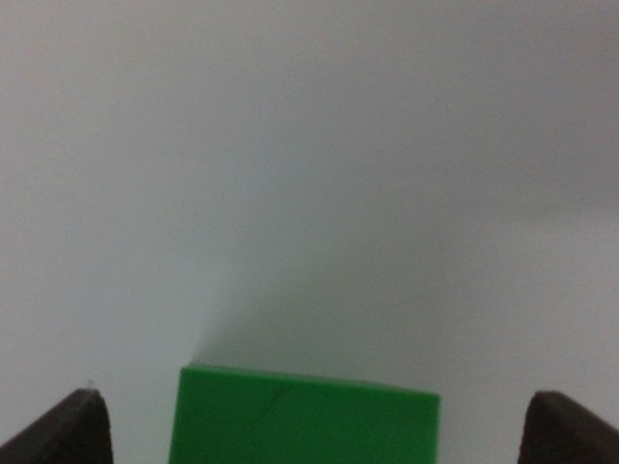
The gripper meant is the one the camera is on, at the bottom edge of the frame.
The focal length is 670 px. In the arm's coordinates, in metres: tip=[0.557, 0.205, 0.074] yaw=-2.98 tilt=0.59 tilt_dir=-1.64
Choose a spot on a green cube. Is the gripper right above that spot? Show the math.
Green cube: at (301, 451)
Where the gripper would land: (292, 447)
Error right in the picture ≈ 0.002 m
Error up in the picture ≈ 0.000 m
Picture right, in the arm's axes = (cos(yaw), sin(yaw)) = (cos(-2.98), sin(-2.98)) = (-0.987, -0.161)
Picture up, in the arm's axes = (-sin(yaw), cos(yaw)) = (0.161, -0.987)
Move = error right × picture right + error up × picture up = 0.002 × (-0.987, -0.161) + 0.000 × (0.161, -0.987) = (-0.002, 0.000) m
Goal = tip + move = (0.557, 0.205) + (-0.002, 0.000) = (0.555, 0.205) m
Length of the move = √((-0.002)² + 0.000²) = 0.002 m
Lined up (within 0.02 m)? 0.002 < 0.02, so yes
